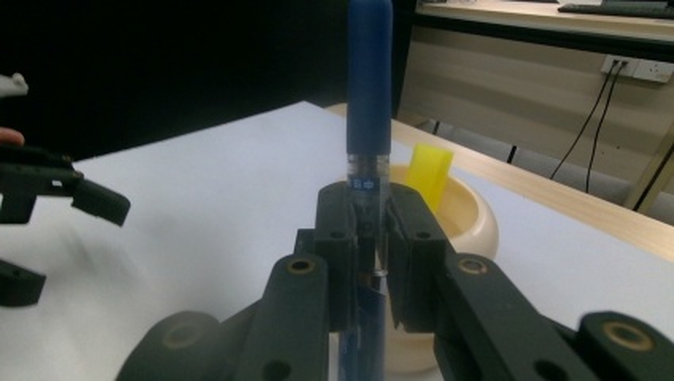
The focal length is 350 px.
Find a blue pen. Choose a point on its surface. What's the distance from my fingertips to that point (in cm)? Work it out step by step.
Where the fingertips would meet: at (363, 210), depth: about 11.2 cm
Blue pen: at (356, 362), depth: about 9.0 cm
Forward = object depth - fingertip depth = 9.0 - 11.2 = -2.2 cm
Right of the fingertips: about -0.3 cm
Down from the fingertips: about 3.9 cm
Total distance = sqrt(forward^2 + right^2 + down^2) = sqrt((-2.2)^2 + (-0.3)^2 + 3.9^2) = 4.5 cm
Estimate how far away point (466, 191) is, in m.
0.203
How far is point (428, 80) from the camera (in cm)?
158.6
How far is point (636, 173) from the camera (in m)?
1.190
